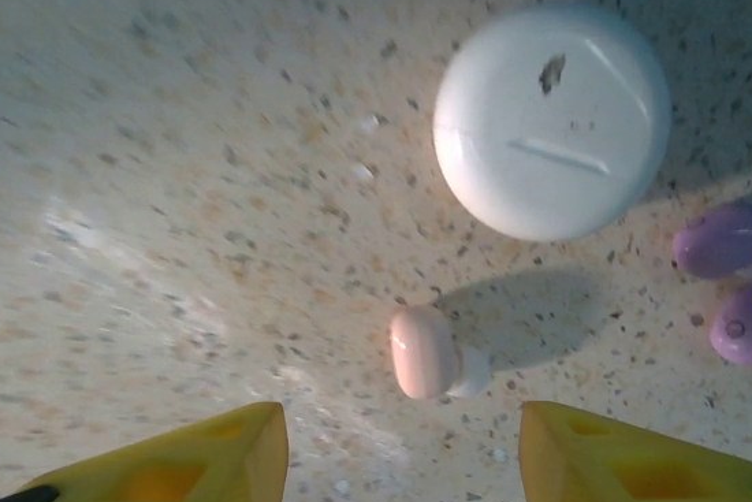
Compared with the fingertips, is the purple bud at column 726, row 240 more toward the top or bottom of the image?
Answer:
Top
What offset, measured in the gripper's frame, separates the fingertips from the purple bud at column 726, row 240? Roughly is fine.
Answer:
Right 74 mm, up 16 mm, forward 41 mm
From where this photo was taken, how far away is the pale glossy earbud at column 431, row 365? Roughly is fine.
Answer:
Approximately 118 mm
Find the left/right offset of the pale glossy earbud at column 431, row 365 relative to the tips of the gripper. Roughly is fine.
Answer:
Right 6 mm
